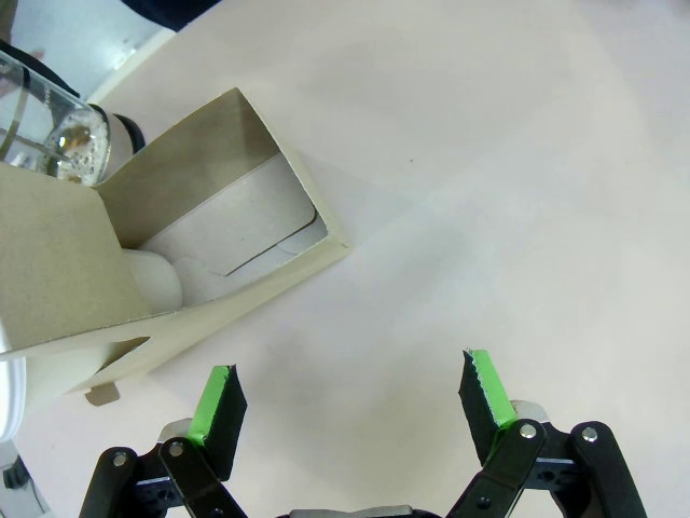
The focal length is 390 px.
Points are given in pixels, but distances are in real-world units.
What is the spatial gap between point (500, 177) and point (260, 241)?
0.162 metres

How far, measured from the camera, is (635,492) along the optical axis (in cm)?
6.2

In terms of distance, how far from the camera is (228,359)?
250mm

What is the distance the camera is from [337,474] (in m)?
0.234

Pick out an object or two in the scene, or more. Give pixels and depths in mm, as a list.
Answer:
- carrier (66,271): 123 mm

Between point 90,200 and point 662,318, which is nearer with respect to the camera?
point 90,200

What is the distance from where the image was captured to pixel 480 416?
0.112 m

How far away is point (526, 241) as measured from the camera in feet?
0.754

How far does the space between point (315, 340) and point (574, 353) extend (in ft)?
0.556

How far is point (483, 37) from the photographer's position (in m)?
0.242

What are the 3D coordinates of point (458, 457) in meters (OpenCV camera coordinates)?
(0.074, 0.124, 0.225)

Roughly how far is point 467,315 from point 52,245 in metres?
0.222

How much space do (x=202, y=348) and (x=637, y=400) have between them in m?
0.311

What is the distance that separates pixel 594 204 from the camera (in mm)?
224

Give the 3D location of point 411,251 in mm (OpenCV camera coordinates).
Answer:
(41, -8, 239)

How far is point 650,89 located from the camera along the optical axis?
221mm

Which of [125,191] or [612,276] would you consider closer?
[125,191]

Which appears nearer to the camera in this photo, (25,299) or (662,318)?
(25,299)
